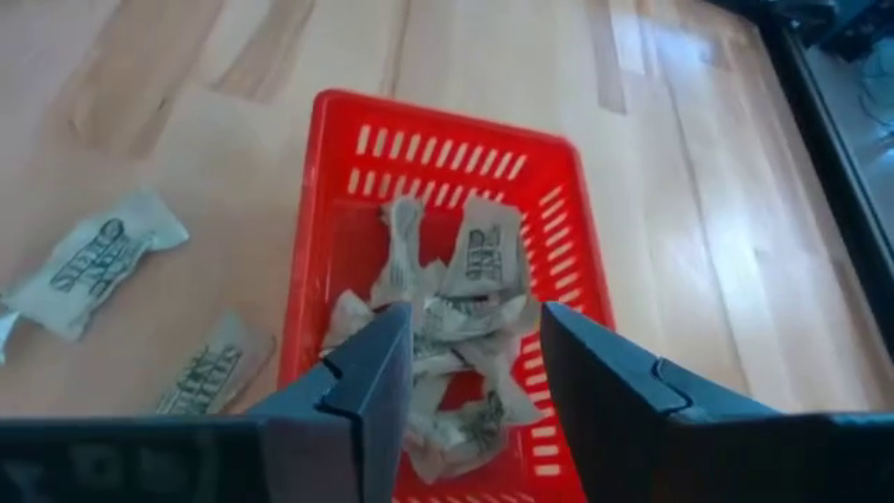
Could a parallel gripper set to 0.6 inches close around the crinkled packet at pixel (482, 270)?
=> no
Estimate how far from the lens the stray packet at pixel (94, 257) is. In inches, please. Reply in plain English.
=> Looks like 6.4 inches.
